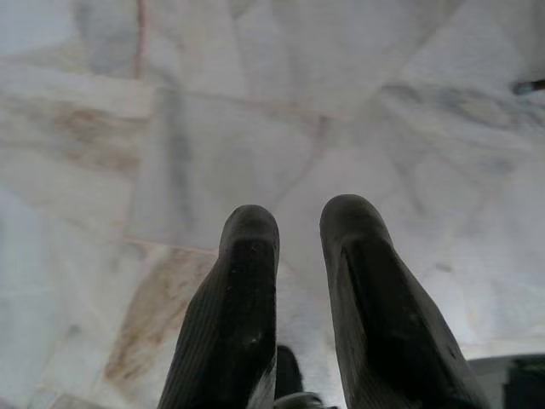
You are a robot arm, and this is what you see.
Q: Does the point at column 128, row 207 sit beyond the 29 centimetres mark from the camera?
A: Yep.
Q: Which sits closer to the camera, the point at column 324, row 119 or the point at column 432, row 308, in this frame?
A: The point at column 432, row 308.
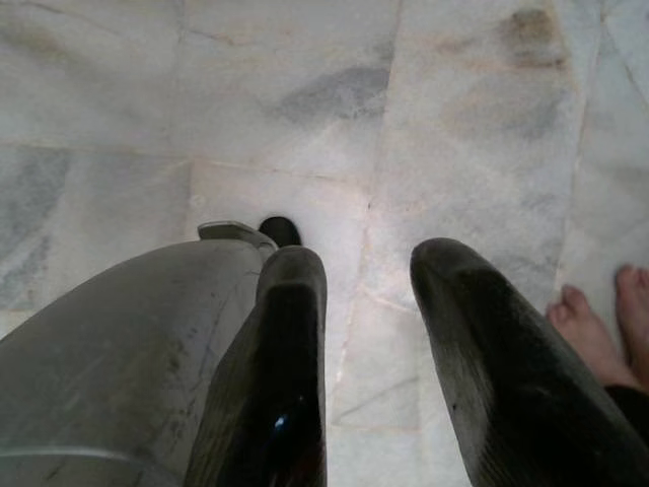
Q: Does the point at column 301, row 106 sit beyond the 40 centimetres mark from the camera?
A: Yep.
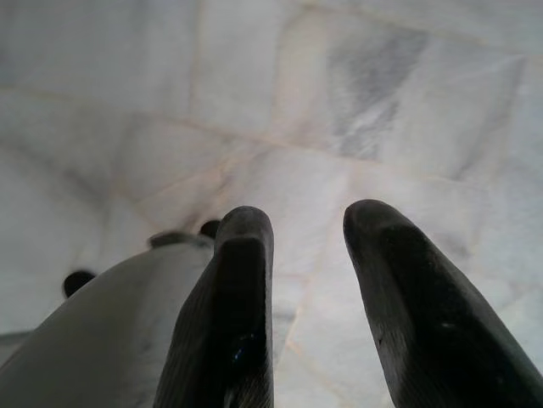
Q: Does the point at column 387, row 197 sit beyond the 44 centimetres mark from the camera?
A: Yep.
